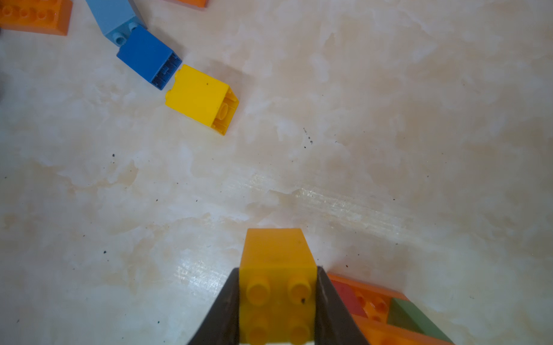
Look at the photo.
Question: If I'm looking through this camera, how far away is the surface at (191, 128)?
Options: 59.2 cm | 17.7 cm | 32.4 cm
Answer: 17.7 cm

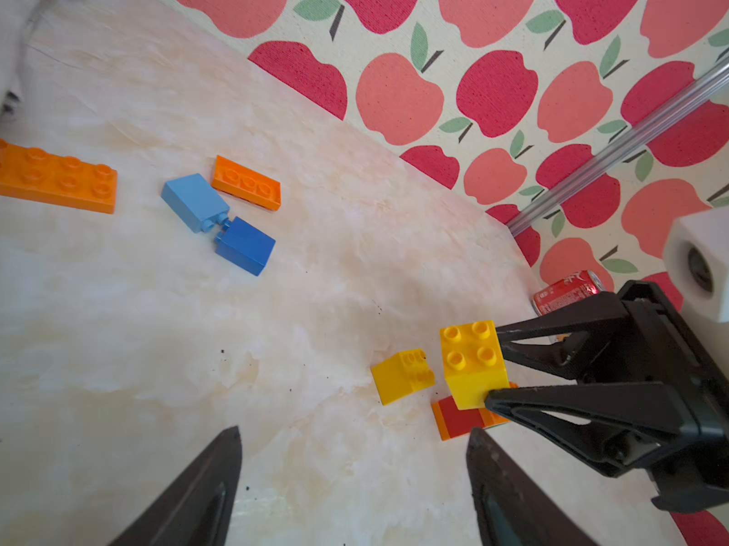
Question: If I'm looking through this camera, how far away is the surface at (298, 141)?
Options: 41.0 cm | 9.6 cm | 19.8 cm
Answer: 41.0 cm

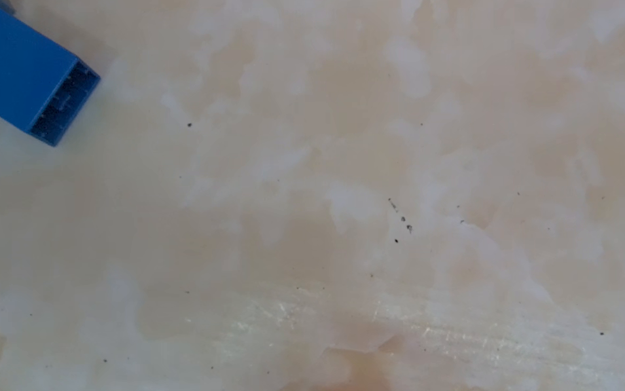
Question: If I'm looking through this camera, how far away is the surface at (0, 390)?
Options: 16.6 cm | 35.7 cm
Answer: 16.6 cm

